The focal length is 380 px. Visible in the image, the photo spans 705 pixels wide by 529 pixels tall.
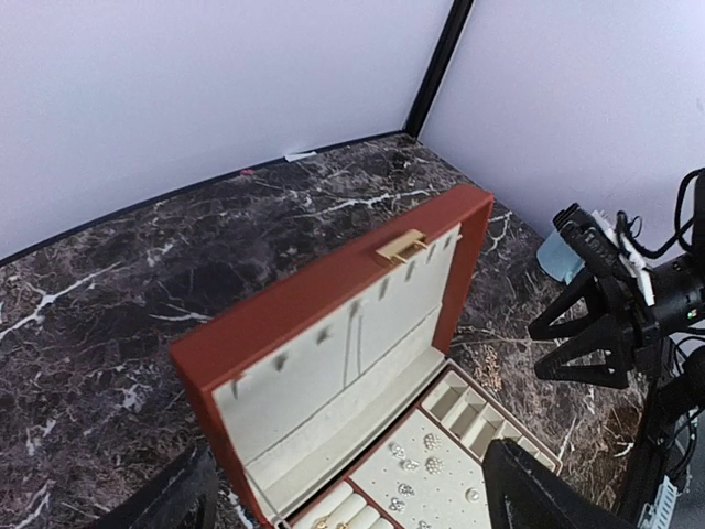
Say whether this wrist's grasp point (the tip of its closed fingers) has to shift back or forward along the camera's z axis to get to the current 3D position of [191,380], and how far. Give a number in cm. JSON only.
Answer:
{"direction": "forward", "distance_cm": 2.7}

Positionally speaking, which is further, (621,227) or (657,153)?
(657,153)

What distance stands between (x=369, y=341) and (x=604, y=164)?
0.630 m

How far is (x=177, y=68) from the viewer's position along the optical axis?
1.302 ft

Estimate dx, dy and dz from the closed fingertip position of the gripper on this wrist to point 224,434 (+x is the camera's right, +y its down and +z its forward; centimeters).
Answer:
(-5.0, 1.4, 4.4)

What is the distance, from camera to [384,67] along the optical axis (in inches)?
26.06

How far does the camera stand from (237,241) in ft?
1.527

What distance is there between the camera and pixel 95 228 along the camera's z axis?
16.40 inches

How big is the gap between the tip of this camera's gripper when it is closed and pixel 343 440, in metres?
0.198

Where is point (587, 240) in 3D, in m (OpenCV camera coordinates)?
(0.165, -0.017, 0.218)

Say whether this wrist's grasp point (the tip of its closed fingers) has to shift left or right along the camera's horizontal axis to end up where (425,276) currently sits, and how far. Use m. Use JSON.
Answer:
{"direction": "right", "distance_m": 0.057}

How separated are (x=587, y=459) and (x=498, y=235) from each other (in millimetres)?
399

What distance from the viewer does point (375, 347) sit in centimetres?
25.9

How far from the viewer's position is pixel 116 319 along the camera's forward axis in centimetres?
34.8

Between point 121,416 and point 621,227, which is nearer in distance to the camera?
point 621,227

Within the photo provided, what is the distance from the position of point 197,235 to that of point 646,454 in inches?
27.67

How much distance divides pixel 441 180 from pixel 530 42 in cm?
34.5

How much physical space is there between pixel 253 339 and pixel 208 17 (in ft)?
1.408

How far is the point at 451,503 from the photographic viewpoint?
0.251m

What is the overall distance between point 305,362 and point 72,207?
0.421 metres

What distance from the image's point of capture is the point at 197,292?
400 millimetres

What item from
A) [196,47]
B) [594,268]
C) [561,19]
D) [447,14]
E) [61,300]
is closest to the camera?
[594,268]

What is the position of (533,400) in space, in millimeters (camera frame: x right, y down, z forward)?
(237, 167, 410)

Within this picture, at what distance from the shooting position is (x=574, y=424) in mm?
395

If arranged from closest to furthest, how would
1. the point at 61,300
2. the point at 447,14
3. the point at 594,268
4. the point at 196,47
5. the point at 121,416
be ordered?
the point at 594,268
the point at 121,416
the point at 61,300
the point at 196,47
the point at 447,14

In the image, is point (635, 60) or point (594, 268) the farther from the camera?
point (635, 60)

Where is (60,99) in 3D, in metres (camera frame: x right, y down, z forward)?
(-0.315, -0.185, 0.309)
